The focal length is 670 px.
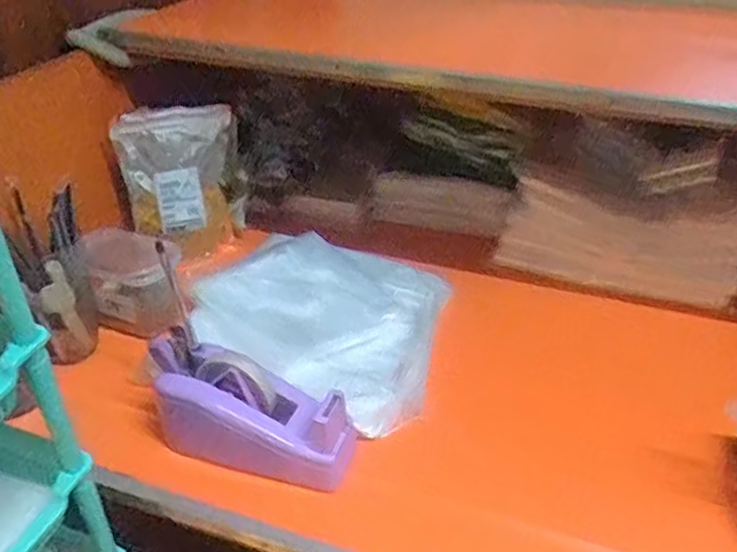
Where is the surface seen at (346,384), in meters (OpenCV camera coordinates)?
(-0.025, 0.123, 0.764)

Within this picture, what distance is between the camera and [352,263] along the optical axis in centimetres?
91.6

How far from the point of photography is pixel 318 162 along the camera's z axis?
996 millimetres

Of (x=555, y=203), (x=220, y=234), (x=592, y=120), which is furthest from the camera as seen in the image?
(x=220, y=234)

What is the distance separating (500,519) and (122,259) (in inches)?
22.79

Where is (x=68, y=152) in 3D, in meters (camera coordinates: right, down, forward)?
(-0.424, -0.174, 0.949)

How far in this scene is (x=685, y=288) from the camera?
0.91 metres

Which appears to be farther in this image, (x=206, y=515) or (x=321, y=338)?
(x=321, y=338)

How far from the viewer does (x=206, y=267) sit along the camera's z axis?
958mm

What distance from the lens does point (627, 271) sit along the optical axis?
903 millimetres

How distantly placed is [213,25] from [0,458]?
1069 mm

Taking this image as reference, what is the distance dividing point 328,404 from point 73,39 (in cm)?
56.9

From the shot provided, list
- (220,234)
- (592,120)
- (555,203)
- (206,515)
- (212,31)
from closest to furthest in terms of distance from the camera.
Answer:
(206,515), (592,120), (555,203), (220,234), (212,31)

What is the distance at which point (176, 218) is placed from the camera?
931 mm

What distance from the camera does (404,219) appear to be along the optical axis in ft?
3.40

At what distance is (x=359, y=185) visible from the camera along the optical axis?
3.360 feet

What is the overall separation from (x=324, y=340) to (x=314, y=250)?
16.8cm

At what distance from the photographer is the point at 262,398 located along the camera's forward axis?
2.161ft

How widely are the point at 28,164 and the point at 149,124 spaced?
0.733 feet

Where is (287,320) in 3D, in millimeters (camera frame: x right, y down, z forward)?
(-99, 55, 829)

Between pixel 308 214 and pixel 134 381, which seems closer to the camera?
pixel 134 381

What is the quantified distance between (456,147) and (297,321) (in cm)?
38.5

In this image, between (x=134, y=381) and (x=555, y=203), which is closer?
(x=134, y=381)
